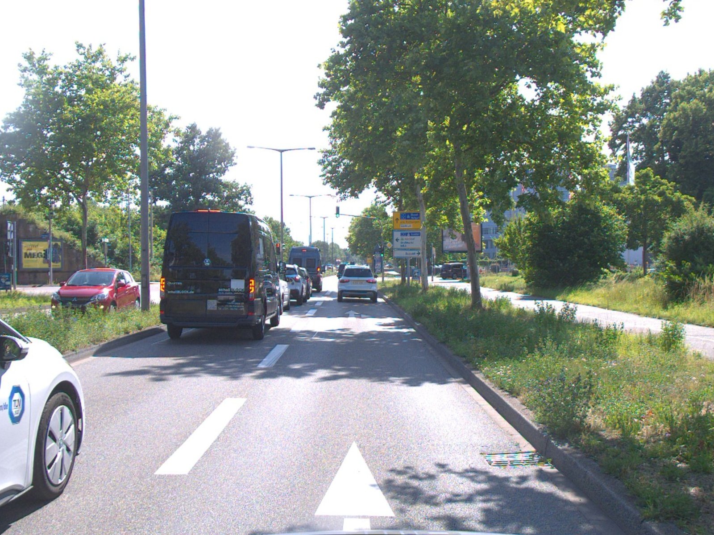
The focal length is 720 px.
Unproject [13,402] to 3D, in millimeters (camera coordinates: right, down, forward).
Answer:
(-1953, 733, 4116)

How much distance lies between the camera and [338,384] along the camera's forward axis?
9592 millimetres

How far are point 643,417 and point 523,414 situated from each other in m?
1.18

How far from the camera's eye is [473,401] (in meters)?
8.49

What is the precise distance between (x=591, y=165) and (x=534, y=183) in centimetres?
151

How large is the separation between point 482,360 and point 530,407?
336 centimetres

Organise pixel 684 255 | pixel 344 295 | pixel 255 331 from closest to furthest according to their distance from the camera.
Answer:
pixel 255 331 → pixel 684 255 → pixel 344 295

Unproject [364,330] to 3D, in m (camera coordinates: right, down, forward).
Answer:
(0.19, 1.47, 17.69)

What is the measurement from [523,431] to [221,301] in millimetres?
8626

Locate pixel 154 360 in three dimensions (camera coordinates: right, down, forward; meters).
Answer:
(-3.31, 1.45, 11.81)

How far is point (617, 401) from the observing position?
22.6 feet

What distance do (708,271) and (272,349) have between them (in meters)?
16.3

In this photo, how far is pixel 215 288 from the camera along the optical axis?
46.8 feet

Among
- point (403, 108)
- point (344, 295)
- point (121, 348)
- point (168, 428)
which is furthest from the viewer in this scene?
point (403, 108)

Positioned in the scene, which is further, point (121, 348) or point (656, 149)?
point (656, 149)

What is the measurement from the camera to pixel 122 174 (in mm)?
36075

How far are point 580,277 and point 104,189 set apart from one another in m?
27.2

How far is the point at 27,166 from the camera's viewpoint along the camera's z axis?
36.3 meters

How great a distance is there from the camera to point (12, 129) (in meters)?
37.8

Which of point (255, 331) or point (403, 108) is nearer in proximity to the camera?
point (255, 331)

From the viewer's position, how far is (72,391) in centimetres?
498

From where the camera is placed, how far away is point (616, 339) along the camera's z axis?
13.3 meters
